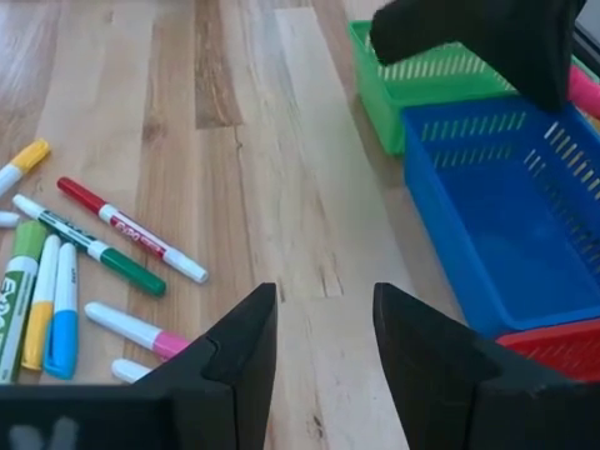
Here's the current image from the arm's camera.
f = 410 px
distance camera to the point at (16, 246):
9.7 inches
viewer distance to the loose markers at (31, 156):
11.6 inches
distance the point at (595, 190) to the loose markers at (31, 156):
15.2 inches
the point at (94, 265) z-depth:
10.1 inches
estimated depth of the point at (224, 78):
14.7 inches
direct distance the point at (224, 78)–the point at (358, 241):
8.2 inches
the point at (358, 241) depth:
10.8 inches
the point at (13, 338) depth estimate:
8.4 inches
